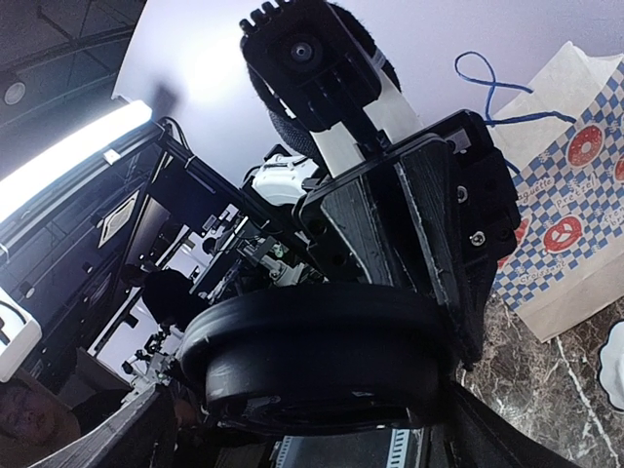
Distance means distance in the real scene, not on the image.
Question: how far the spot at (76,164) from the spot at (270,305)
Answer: 66.8 cm.

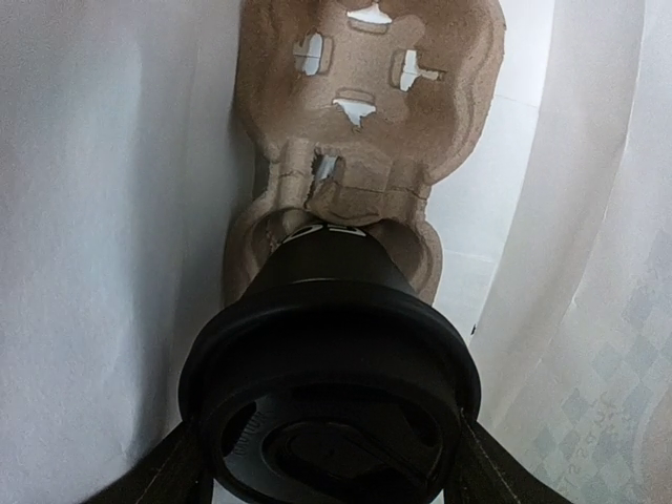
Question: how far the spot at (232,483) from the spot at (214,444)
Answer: 1.7 cm.

